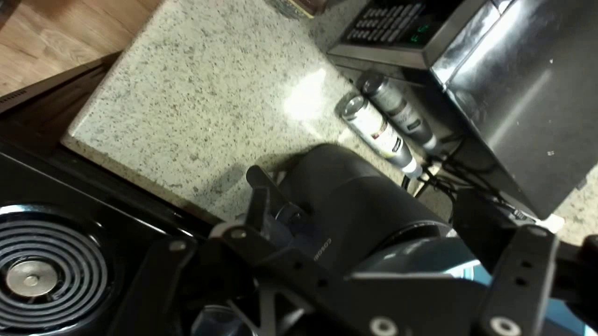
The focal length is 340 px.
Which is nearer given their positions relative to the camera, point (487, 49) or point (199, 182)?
point (487, 49)

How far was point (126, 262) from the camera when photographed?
21.26 inches

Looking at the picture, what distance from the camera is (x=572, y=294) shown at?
0.114m

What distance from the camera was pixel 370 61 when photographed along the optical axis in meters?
0.436

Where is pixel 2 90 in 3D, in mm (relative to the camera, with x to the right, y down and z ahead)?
(-1012, -265, 1160)

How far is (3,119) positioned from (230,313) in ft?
1.391

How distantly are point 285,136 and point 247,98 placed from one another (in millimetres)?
97

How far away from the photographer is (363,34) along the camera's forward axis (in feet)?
1.574

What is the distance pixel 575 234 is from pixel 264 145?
0.519 meters

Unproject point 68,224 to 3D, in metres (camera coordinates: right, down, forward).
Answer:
(-0.329, 0.079, 0.486)

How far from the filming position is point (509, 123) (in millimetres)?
388

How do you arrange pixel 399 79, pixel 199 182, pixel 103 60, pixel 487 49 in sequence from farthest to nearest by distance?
pixel 103 60 → pixel 199 182 → pixel 399 79 → pixel 487 49

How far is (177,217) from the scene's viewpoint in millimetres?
569

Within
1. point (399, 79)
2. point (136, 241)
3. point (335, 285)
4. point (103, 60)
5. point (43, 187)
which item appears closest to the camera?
point (335, 285)

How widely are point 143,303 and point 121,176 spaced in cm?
52.2

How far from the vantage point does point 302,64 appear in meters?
0.579

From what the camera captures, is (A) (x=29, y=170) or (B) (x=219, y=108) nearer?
(A) (x=29, y=170)

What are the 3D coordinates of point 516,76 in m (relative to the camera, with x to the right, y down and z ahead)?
(0.230, -0.099, 0.366)

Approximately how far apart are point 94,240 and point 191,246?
48.6cm

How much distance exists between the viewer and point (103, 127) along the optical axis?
1.682 feet

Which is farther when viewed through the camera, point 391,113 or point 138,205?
point 391,113

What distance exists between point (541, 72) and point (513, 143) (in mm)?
82

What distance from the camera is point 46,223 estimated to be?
471 mm
